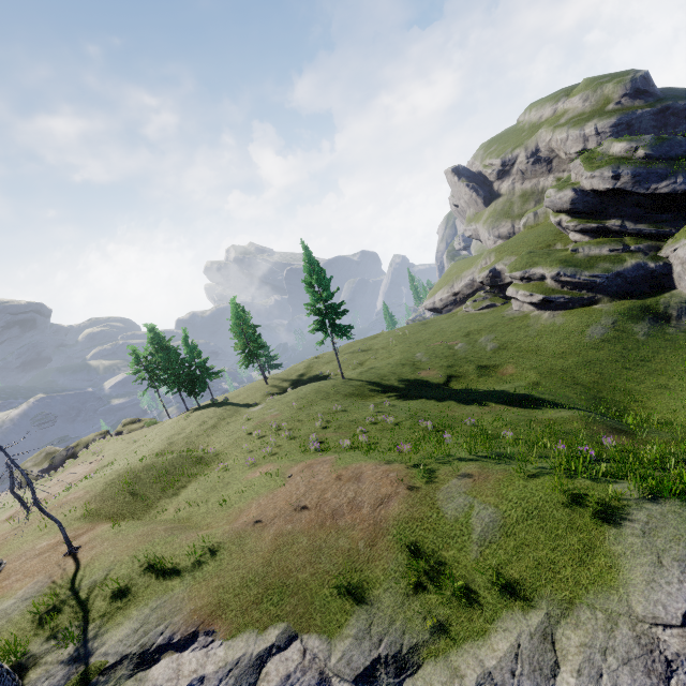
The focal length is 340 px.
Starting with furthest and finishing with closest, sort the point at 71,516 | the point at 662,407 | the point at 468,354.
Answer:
the point at 468,354 > the point at 662,407 > the point at 71,516

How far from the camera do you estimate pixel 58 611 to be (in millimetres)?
11906

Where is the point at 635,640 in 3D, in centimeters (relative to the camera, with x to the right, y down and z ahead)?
(595, 606, 699)

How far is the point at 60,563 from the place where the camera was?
48.2 feet

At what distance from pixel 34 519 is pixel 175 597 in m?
16.0

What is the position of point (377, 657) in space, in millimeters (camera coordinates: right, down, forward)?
(882, 7968, 8688)

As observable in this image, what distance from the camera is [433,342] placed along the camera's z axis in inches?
1699

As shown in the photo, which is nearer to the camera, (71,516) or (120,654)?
(120,654)

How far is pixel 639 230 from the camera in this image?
117ft

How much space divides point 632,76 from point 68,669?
83741 millimetres

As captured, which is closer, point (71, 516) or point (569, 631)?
point (569, 631)

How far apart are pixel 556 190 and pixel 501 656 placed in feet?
153

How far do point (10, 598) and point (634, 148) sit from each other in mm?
56025

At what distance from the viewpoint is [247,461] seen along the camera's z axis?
69.9 ft

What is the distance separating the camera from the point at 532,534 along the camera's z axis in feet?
31.6

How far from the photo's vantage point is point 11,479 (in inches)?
939

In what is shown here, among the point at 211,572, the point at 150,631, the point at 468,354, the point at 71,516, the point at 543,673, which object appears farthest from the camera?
the point at 468,354

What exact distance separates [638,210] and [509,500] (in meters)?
40.7

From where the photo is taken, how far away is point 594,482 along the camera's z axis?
10312 mm

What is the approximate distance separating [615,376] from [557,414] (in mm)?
9896

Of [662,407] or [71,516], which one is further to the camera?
[662,407]

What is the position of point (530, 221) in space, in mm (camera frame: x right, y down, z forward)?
(29856, -19419, 54750)

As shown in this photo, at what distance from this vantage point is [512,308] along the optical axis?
45.2 metres
